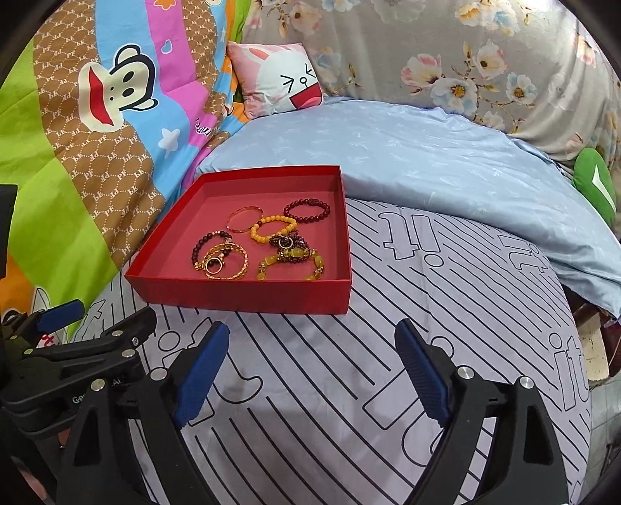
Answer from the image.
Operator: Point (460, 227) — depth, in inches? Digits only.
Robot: 12.5
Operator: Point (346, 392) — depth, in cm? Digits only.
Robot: 17.2
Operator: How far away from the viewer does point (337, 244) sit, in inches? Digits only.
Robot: 11.7
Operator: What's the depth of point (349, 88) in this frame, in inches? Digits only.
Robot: 34.4
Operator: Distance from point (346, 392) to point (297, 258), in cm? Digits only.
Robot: 15.6
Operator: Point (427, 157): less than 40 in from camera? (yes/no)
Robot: yes
